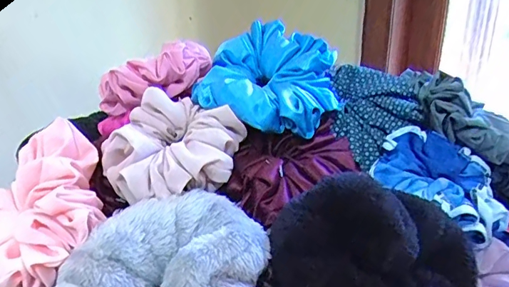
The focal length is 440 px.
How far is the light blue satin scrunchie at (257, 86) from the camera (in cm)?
38.1
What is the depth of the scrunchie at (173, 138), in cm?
32.0
